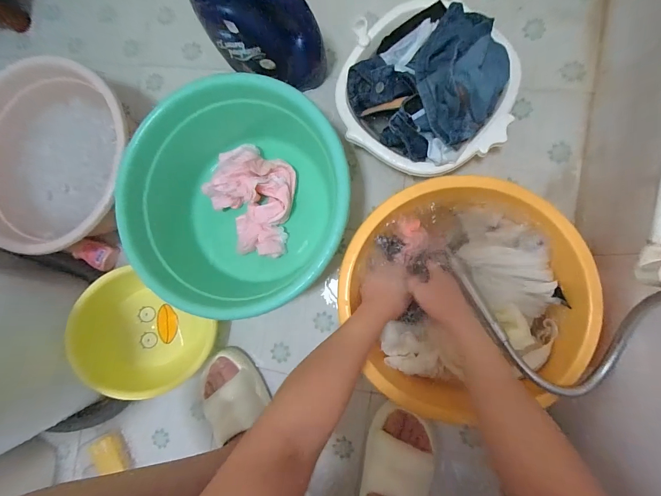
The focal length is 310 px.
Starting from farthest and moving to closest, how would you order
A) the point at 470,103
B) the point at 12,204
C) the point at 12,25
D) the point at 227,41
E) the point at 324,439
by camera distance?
the point at 12,25, the point at 12,204, the point at 227,41, the point at 470,103, the point at 324,439

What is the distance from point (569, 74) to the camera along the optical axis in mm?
569

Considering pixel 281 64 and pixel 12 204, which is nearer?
pixel 281 64

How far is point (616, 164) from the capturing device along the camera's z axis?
46.7cm

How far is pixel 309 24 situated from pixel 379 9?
0.220m

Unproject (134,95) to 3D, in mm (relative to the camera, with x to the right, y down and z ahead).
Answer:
(-425, -330, 681)

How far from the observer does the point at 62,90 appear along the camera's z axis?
58.5 cm

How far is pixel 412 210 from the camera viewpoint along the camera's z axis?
0.505 m

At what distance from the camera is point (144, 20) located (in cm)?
72.0

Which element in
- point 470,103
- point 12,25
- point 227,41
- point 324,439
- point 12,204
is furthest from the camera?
point 12,25

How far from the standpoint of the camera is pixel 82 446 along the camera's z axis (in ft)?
2.175

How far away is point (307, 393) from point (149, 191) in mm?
452

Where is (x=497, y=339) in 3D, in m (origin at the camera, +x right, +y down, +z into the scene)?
(0.231, 0.127, 0.435)

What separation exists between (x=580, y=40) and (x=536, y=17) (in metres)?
0.088

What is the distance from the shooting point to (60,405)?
574 millimetres

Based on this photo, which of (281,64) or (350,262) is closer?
(350,262)

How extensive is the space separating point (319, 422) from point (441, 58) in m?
0.504

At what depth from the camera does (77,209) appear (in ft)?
2.016

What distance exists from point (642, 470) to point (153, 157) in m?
0.805

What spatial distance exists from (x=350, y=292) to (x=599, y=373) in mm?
338

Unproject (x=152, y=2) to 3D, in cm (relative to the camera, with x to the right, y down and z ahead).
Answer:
(-41.2, -56.7, 72.7)

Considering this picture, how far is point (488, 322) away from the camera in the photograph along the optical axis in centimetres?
44.5

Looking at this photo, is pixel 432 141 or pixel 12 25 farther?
pixel 12 25
